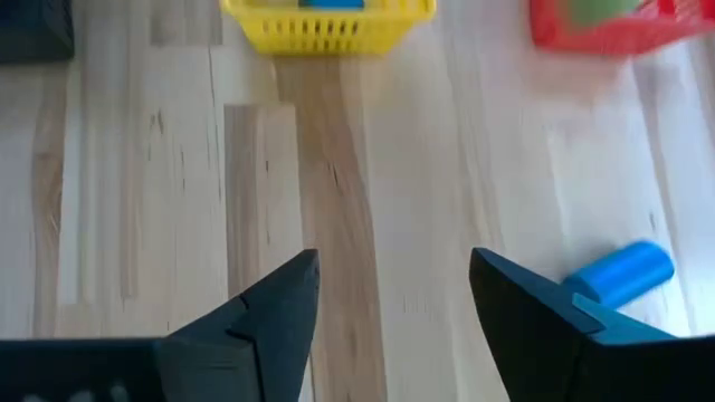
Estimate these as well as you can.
Test item: indicate whether the yellow tray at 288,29 is located left or right of the gripper. Left
Tell me how far into the scene the yellow tray sits, measured from the camera. (in mm) 203 mm
Along the gripper frame's vertical axis, how far is the yellow tray from where the gripper points, in mm? Up 75 mm
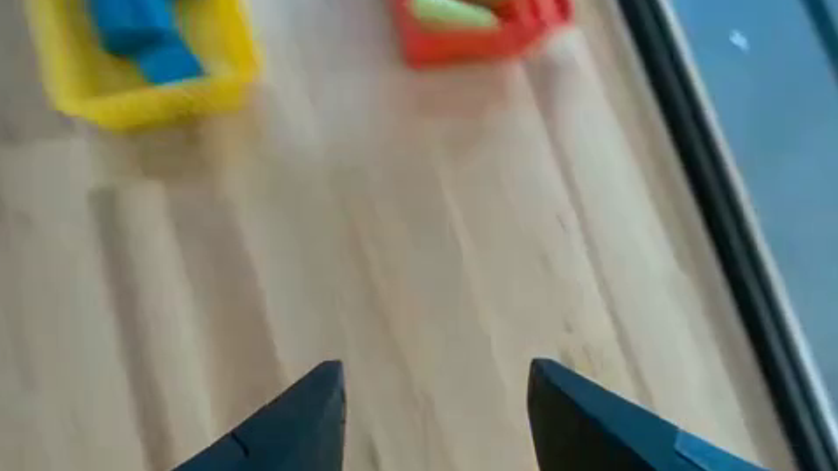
Test item: indicate whether the red tray at 537,13 is located left or right of the gripper. Right
Tell me how far into the scene the red tray at 537,13 sits, measured from the camera. (in mm) 387 mm
Along the gripper frame's vertical axis, how far is the red tray at 537,13 from where the gripper points, in mm? Up 95 mm
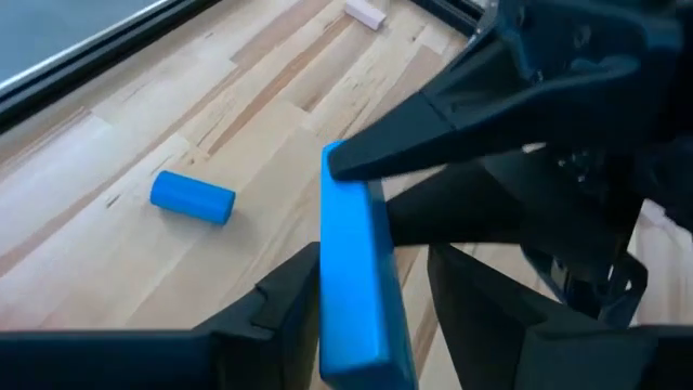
Test item: indicate whether the blue cylinder at 181,194 is located left or right of the gripper. Left
Tell me how far into the scene the long blue block at 366,363 sits, measured from the camera. (in mm) 66 mm
